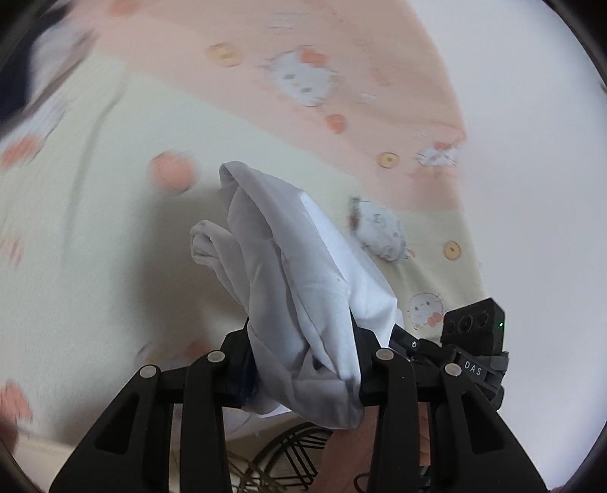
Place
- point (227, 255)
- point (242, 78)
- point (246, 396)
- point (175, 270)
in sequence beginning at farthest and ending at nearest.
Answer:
point (242, 78), point (175, 270), point (227, 255), point (246, 396)

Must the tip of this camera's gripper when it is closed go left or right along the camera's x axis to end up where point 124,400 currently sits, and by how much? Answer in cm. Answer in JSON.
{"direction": "left", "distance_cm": 5.9}

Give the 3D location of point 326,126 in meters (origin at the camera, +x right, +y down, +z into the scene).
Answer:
(0.064, -0.313, 0.512)

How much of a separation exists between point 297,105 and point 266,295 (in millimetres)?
489

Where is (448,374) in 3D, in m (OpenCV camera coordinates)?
(0.054, 0.044, 0.065)

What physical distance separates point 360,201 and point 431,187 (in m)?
0.34

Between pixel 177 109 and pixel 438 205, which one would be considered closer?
pixel 177 109

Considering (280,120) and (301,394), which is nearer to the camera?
(301,394)

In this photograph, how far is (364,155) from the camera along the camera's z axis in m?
0.61

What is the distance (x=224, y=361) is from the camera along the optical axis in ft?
0.25

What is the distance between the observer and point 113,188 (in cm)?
15.2

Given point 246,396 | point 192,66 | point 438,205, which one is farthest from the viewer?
point 438,205

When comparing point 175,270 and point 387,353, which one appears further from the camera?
point 175,270

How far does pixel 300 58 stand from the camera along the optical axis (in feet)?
1.22

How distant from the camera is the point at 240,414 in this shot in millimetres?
184

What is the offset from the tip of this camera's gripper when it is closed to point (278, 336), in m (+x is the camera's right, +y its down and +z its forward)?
(-0.008, -0.003, -0.044)

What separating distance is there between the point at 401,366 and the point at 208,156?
0.27 meters

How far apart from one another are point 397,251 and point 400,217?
195 millimetres

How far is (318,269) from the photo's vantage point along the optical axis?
0.291ft

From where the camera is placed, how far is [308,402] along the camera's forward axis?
7.7 cm

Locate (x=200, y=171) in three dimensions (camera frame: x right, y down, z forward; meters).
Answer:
(-0.109, -0.090, 0.231)

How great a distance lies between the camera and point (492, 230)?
54.9 centimetres

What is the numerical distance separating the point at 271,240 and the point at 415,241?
0.64m

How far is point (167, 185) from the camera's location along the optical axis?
196 millimetres

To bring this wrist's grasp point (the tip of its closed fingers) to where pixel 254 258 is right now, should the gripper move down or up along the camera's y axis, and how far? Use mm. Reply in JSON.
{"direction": "up", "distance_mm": 33}

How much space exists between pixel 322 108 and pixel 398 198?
354mm

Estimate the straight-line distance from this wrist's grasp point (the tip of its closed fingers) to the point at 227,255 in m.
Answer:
0.06
